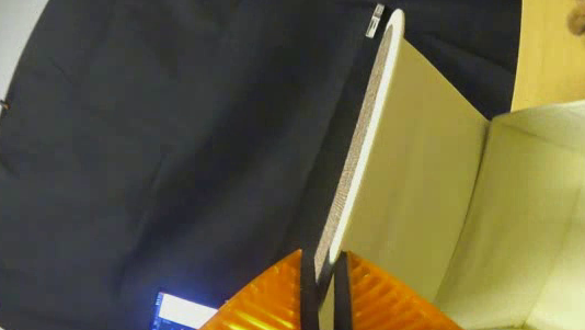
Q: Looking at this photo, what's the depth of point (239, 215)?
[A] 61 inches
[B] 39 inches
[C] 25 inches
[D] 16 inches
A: B
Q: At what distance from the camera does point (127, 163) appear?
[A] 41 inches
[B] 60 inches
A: A
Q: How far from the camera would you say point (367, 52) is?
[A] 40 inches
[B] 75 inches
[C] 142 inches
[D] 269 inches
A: A
